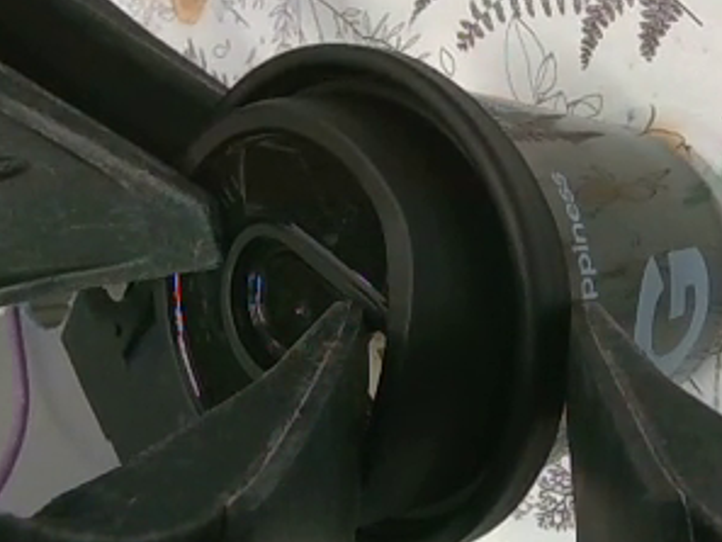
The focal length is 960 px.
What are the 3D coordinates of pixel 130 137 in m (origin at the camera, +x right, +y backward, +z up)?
(-0.048, -0.207, 0.029)

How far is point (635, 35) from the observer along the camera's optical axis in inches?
8.87

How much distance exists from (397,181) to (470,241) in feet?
0.045

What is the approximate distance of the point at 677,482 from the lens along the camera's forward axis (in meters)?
0.079

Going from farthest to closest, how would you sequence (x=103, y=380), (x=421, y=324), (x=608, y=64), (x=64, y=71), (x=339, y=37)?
(x=103, y=380) → (x=339, y=37) → (x=608, y=64) → (x=64, y=71) → (x=421, y=324)

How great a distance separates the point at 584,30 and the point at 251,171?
0.115 m

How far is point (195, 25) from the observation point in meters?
0.381

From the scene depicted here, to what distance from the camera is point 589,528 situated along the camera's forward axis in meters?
0.120

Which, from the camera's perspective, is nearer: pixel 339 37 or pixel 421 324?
pixel 421 324

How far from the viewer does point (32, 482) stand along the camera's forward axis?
53.6cm

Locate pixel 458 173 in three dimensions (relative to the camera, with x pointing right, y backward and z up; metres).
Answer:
(0.015, -0.144, 0.015)

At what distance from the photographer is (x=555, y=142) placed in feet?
0.555

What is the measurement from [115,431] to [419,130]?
346 mm

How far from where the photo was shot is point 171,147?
0.207 metres

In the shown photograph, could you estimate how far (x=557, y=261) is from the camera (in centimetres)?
13.9

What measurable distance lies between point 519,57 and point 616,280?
0.365 ft

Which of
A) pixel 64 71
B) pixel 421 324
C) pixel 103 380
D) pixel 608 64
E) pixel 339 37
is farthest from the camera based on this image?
pixel 103 380

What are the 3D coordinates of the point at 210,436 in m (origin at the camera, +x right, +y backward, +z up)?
(-0.014, -0.096, -0.016)

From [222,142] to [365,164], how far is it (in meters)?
0.034

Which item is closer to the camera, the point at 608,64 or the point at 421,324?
the point at 421,324

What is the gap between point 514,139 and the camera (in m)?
0.158

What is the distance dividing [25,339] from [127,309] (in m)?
0.118

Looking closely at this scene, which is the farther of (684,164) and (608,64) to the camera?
(608,64)
